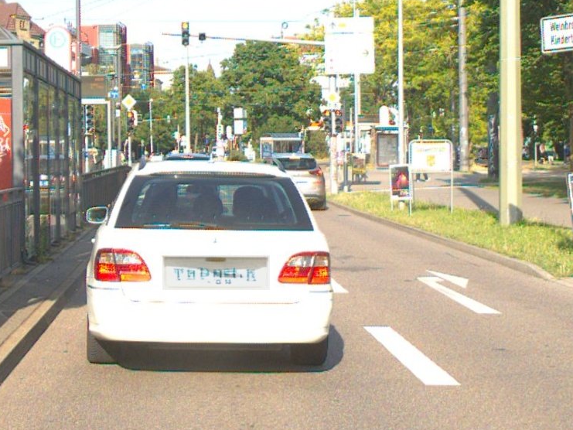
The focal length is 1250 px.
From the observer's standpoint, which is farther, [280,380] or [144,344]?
[280,380]

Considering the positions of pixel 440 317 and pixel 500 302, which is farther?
pixel 500 302

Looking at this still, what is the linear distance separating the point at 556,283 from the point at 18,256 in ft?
22.4

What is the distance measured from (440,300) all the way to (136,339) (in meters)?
6.57

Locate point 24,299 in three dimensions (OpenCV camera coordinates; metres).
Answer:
(-2.58, 0.80, 12.23)

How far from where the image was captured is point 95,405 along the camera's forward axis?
7760 mm

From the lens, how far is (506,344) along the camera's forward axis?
10.8 meters

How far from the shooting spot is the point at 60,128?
1850cm

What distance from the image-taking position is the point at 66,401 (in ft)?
25.9

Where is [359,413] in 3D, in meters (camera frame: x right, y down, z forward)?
(0.44, 1.15, 7.74)

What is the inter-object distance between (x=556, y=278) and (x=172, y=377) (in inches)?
358

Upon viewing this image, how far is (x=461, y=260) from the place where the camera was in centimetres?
1976

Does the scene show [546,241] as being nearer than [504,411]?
No

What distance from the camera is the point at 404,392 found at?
8.37 metres

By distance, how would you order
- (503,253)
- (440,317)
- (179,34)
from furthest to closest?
(179,34) > (503,253) > (440,317)

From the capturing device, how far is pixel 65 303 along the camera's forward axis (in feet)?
41.4

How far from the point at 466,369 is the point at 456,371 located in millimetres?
130

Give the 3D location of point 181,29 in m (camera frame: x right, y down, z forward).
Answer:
(-3.78, -6.35, 44.53)

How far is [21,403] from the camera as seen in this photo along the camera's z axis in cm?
777

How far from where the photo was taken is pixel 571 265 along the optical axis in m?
17.3

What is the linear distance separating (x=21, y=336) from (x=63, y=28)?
50.2 ft

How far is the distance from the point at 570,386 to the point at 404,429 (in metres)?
1.87

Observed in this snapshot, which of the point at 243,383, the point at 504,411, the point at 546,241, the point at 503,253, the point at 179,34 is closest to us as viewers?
the point at 504,411
